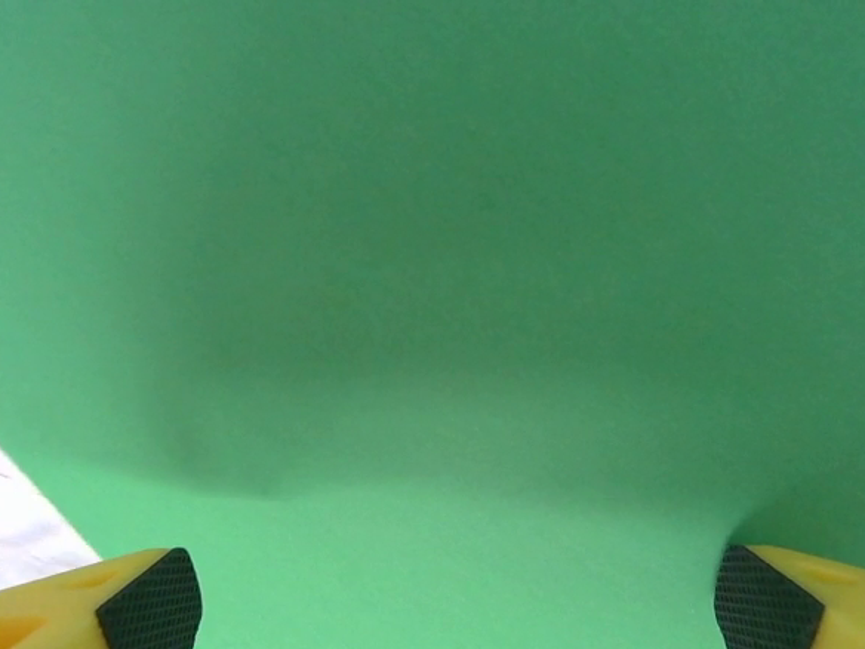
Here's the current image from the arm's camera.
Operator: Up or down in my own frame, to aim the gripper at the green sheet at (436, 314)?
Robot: Up
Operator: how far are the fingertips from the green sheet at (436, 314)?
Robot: Around 4 cm
